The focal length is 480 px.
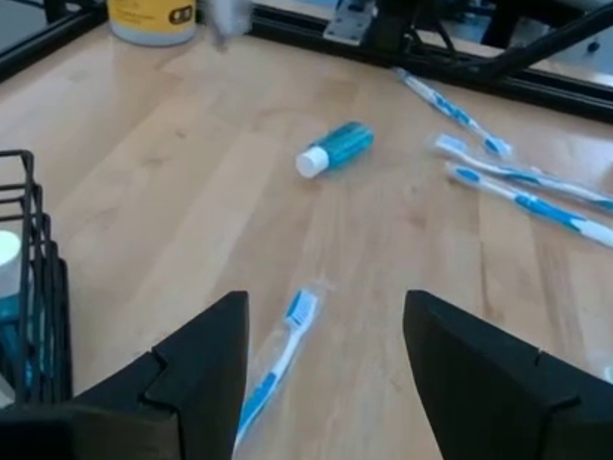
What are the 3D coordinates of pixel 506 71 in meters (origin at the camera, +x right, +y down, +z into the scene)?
(0.253, -0.201, 0.619)

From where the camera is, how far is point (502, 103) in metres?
0.61

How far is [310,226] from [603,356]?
8.87 inches

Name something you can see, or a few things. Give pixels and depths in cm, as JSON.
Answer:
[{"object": "blue toothbrush", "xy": [270, 379], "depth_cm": 28.1}]

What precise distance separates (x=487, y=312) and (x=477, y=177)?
165mm

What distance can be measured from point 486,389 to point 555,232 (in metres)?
0.41

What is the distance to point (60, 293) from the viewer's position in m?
0.29

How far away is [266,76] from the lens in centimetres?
57.1

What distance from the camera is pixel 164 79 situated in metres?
0.53

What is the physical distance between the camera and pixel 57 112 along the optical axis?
448 millimetres

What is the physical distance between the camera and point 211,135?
1.512ft

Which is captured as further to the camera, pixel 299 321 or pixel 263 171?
pixel 263 171

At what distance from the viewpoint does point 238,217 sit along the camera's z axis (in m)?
0.38

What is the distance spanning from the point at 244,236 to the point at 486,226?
21.2 centimetres

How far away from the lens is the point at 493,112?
59.3 cm

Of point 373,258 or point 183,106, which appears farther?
point 183,106

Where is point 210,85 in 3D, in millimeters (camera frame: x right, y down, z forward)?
(-109, -162, 532)

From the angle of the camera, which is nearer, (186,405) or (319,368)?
(186,405)
